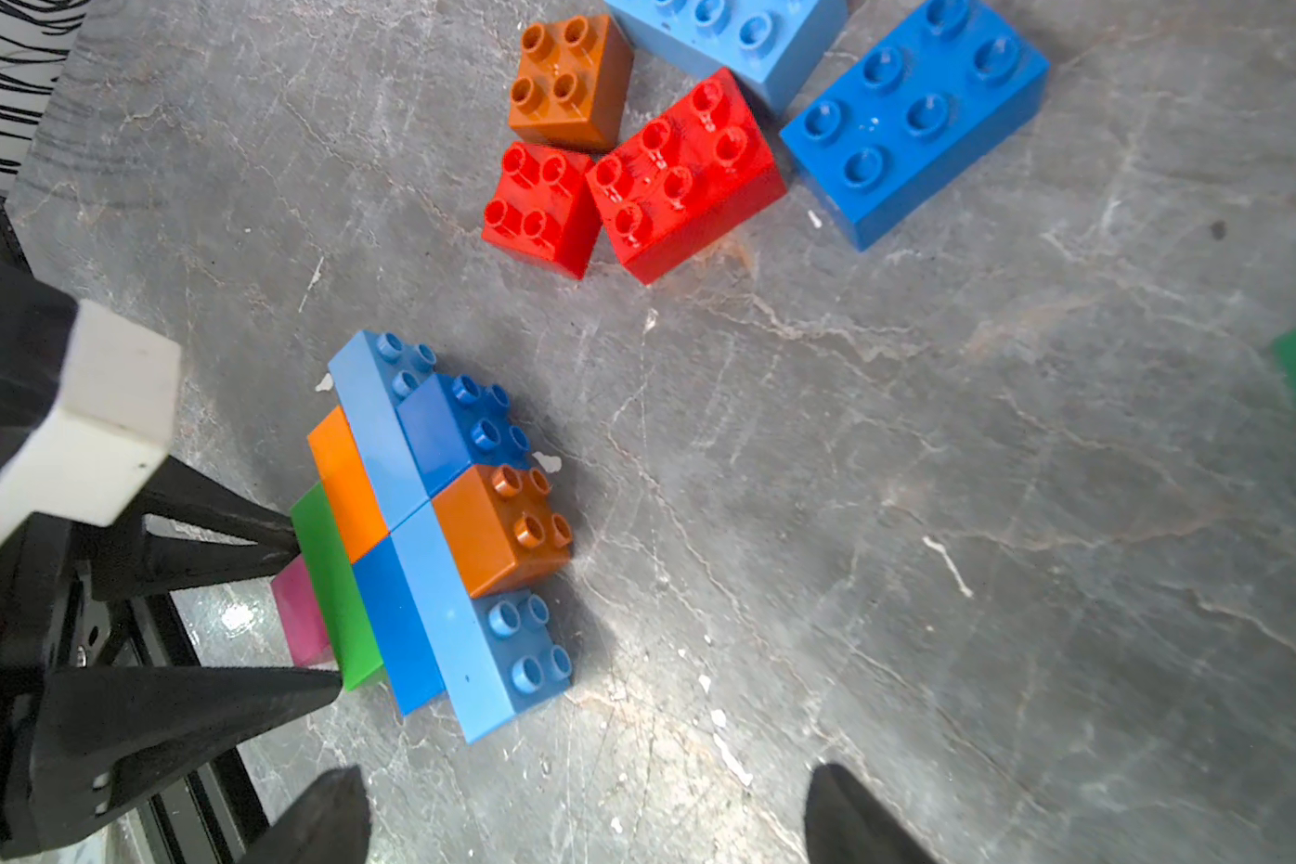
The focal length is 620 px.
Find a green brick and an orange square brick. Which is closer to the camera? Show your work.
Green brick: at (317, 535), depth ≈ 21.4 cm
Orange square brick: at (572, 83), depth ≈ 19.2 cm
Depths: 19.2 < 21.4
Answer: orange square brick
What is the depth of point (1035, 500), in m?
0.143
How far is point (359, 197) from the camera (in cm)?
26.5
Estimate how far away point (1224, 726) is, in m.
0.125
